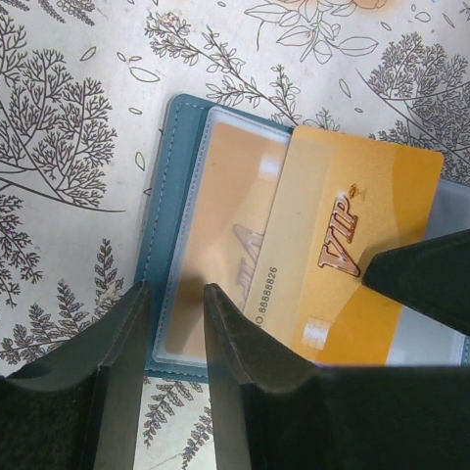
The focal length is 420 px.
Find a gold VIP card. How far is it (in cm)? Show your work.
Position in the image: (241, 157)
Endpoints: (187, 364), (250, 121)
Size in pixels = sqrt((250 - 187)^2 + (364 - 121)^2) = 251 px
Physical size: about 9.4 cm
Distance = focal length * physical size / size in pixels = 420 * 9.4 / 251 = 15.7 cm
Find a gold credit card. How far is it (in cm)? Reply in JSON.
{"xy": [356, 188], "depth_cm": 15.6}
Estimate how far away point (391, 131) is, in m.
0.19
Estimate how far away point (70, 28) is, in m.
0.15
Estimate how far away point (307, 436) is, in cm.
4.2
